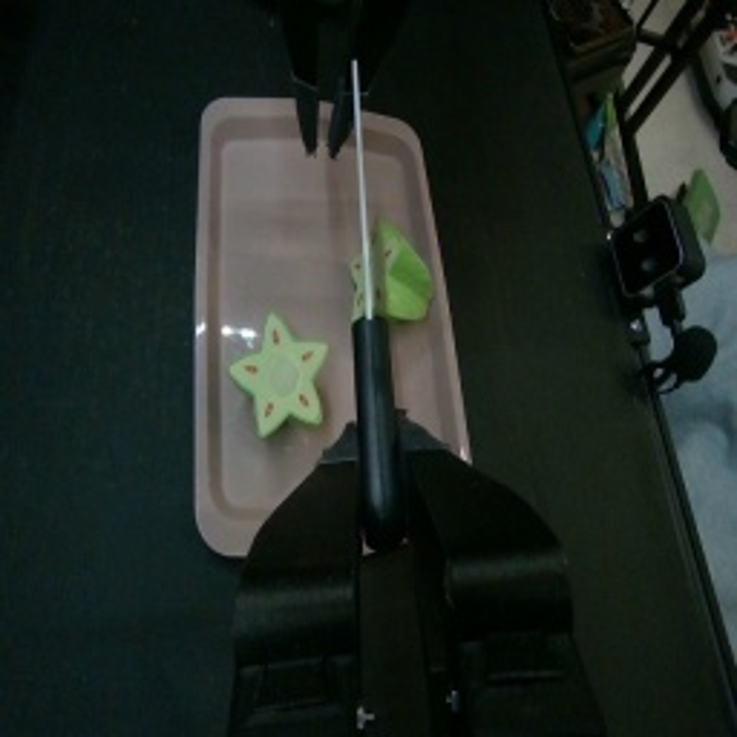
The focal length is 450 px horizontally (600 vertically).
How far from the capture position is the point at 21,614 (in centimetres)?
19.7

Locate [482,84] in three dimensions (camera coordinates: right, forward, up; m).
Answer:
(0.091, 0.361, 0.174)

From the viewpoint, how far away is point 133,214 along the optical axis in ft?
0.867

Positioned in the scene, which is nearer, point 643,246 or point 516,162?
point 643,246

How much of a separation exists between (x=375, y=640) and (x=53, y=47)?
33.4cm

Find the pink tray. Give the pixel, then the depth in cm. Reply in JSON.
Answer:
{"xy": [231, 174], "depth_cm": 28.3}

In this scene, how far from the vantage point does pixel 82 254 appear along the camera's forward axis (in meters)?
0.251

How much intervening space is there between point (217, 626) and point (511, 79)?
367 mm

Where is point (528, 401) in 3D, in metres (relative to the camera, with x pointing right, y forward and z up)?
(0.101, 0.286, -0.014)

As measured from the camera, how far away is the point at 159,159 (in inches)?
10.98

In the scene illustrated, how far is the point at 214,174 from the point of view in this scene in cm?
27.3

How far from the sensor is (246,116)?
28.6 cm

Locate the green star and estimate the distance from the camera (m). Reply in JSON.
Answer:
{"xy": [283, 375], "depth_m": 0.224}

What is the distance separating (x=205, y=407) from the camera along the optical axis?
0.232 metres

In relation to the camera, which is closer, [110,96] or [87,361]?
[87,361]

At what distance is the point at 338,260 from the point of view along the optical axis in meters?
0.283

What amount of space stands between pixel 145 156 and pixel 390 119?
6.23 inches

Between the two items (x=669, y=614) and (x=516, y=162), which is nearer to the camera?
(x=669, y=614)

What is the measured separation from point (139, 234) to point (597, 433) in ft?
0.972
